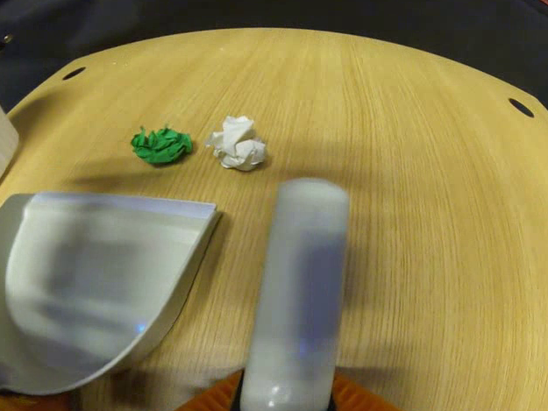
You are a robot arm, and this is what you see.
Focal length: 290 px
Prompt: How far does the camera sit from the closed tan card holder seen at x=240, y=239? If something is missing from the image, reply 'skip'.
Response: skip

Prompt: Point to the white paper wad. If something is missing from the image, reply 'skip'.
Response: x=237, y=144

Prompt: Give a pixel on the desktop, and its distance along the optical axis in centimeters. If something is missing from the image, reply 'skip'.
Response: x=456, y=265, 15.4cm

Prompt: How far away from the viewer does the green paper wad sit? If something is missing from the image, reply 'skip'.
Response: around 18.7cm

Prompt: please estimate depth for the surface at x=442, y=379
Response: around 11.0cm

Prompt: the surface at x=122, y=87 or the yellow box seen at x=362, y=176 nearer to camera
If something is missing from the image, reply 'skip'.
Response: skip

